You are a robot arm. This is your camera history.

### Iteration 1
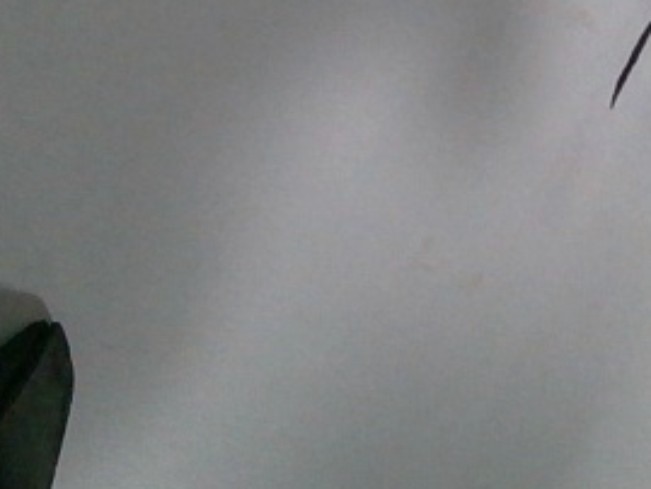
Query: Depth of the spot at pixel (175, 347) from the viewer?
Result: around 11.7 cm
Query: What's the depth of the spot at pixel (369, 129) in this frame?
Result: around 13.2 cm

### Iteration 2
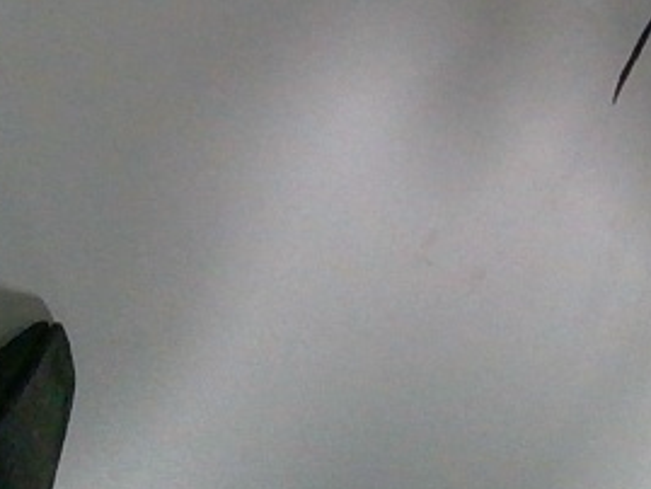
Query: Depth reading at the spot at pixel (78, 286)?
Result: around 10.3 cm
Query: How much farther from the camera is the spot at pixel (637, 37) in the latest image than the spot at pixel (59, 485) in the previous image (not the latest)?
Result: 8.3 cm
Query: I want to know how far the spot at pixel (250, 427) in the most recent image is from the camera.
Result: around 13.2 cm
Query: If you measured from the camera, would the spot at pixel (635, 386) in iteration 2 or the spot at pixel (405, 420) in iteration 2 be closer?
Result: the spot at pixel (405, 420) in iteration 2
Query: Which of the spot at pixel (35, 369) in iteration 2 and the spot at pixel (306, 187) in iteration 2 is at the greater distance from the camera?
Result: the spot at pixel (306, 187) in iteration 2
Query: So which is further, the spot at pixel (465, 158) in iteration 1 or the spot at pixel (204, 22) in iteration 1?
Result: the spot at pixel (465, 158) in iteration 1
